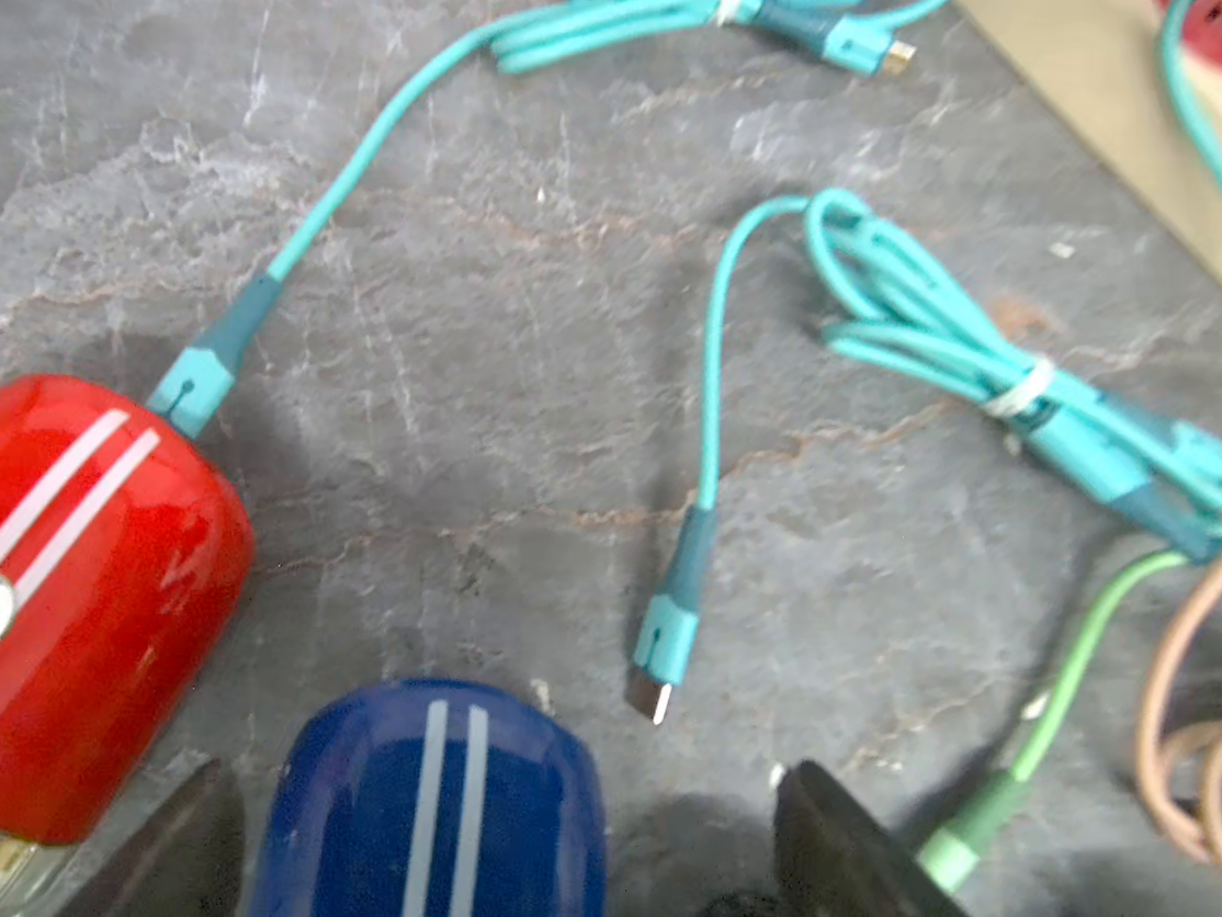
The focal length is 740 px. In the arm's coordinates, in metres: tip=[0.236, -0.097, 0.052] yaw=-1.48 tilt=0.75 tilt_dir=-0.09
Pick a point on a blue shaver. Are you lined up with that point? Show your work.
Blue shaver: at (437, 844)
Spot straight below the gripper: (491, 751)
Gap right in the picture ≈ -0.008 m
Gap up in the picture ≈ -0.011 m
Picture right, in the arm's axes = (cos(yaw), sin(yaw)) = (cos(-1.48), sin(-1.48)) = (0.091, -0.996)
Picture up, in the arm's axes = (-sin(yaw), cos(yaw)) = (0.996, 0.091)
Move = gap right * picture right + gap up * picture up = -0.008 * (0.091, -0.996) + (-0.011) * (0.996, 0.091) = (-0.012, 0.007) m
New position = tip + move = (0.236, -0.097) + (-0.012, 0.007) = (0.224, -0.090) m
Length of the move = sqrt((-0.012)^2 + 0.007^2) = 0.014 m
Lined up (within 0.02 m)? 0.014 < 0.02, so yes
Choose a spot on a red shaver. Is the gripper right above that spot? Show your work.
Red shaver: at (3, 602)
Spot straight below the gripper: (491, 751)
Gap right in the picture ≈ -0.072 m
Gap up in the picture ≈ 0.021 m
Picture right, in the arm's axes = (cos(yaw), sin(yaw)) = (cos(-1.48), sin(-1.48)) = (0.091, -0.996)
Picture up, in the arm's axes = (-sin(yaw), cos(yaw)) = (0.996, 0.091)
Move = gap right * picture right + gap up * picture up = -0.072 * (0.091, -0.996) + 0.021 * (0.996, 0.091) = (0.014, 0.074) m
New position = tip + move = (0.236, -0.097) + (0.014, 0.074) = (0.250, -0.023) m
Length of the move = sqrt(0.014^2 + 0.074^2) = 0.075 m
Lined up (within 0.02 m)? 0.075 >= 0.02, so no
